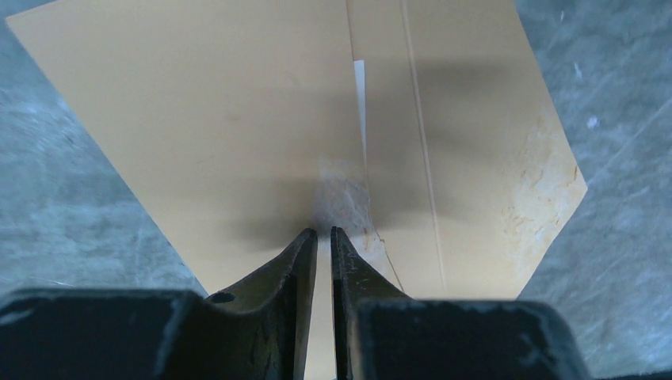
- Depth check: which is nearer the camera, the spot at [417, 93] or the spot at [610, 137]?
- The spot at [417, 93].
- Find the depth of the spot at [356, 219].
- 6 in.
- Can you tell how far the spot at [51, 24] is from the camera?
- 4 in.
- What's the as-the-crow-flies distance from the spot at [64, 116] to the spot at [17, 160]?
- 1 in.
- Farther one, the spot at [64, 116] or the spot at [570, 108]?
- The spot at [570, 108].
